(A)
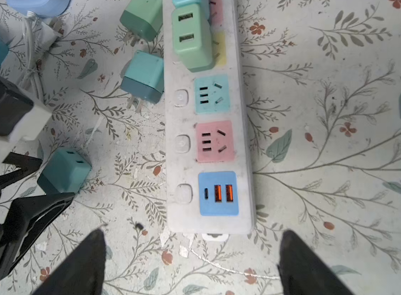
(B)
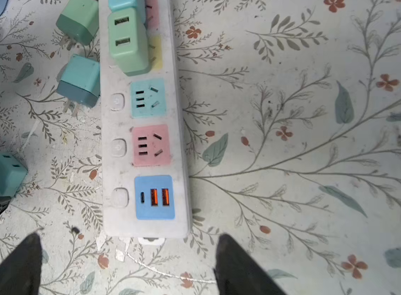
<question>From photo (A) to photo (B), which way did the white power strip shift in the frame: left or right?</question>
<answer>left</answer>
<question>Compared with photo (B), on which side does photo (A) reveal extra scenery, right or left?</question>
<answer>left</answer>
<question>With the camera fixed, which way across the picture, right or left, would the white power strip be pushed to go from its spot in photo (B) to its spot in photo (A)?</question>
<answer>right</answer>
